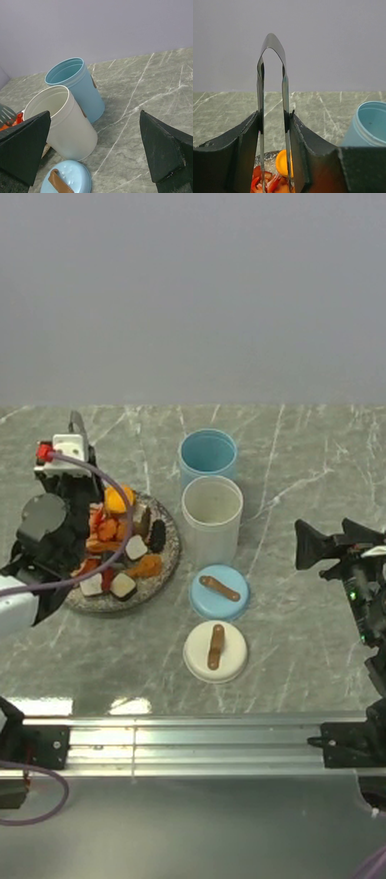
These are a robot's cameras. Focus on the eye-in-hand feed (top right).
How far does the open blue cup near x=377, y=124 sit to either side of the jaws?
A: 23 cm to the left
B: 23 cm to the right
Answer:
B
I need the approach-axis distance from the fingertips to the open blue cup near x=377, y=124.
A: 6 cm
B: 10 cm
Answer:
B
